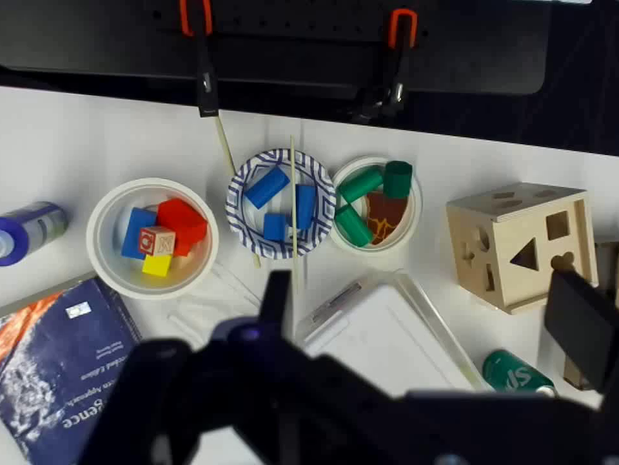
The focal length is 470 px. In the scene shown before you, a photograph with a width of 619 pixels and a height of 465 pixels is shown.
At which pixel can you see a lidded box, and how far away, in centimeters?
(384, 330), 61.8 centimeters

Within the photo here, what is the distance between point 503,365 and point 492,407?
749mm

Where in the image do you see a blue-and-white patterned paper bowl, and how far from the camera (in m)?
(238, 216), 0.631 m

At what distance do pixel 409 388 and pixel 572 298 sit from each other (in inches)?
20.96

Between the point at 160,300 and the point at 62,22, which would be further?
the point at 160,300

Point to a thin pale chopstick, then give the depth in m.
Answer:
[293, 189], 0.644 m

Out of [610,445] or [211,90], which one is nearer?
[610,445]

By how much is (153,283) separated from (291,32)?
1.142 ft

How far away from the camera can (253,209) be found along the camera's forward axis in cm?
66.8

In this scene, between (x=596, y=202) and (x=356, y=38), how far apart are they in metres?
0.553

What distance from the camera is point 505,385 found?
735mm

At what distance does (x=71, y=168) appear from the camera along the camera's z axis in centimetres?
61.7

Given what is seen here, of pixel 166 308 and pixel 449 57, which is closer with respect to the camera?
pixel 449 57

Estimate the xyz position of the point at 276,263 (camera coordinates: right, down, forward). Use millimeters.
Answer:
(-47, 45, 696)

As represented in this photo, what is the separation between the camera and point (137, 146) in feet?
2.064

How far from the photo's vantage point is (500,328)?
805mm

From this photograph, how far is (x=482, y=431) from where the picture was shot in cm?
8.5

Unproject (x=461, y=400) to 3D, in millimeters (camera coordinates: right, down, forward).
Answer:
(31, 34, 94)

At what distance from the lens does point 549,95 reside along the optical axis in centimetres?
164.9

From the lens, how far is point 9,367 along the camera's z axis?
0.582 m
